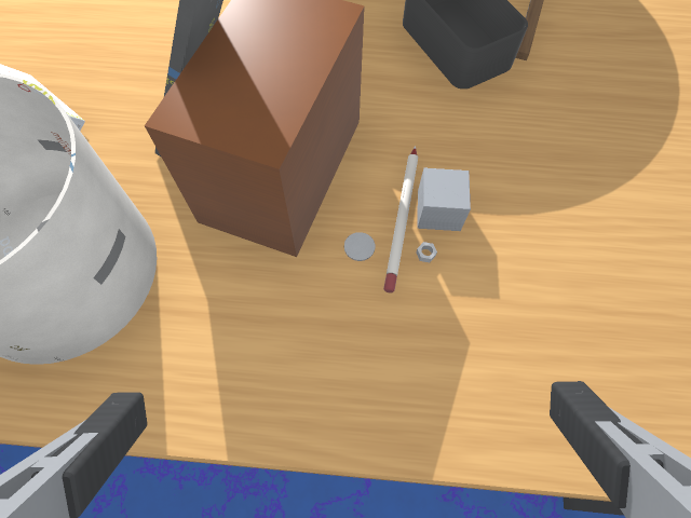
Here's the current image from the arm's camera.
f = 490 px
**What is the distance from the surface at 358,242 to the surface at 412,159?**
Approximately 8.4 cm

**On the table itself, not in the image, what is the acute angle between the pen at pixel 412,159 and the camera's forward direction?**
Approximately 11 deg

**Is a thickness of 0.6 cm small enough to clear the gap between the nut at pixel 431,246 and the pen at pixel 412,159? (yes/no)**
Yes

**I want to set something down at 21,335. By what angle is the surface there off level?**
Approximately 90 deg

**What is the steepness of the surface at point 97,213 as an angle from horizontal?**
Approximately 90 deg

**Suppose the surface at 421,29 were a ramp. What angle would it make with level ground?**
Approximately 90 deg

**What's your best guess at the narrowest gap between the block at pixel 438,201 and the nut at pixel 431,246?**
Approximately 1.5 cm

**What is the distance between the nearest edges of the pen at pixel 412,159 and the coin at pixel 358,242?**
Approximately 1.2 cm

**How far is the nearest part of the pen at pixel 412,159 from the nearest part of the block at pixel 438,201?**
Approximately 0.4 cm

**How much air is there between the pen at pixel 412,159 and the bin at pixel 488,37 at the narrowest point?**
Approximately 7.9 cm

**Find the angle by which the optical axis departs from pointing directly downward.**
Approximately 25 deg

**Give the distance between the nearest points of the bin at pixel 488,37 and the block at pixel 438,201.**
Approximately 11.0 cm

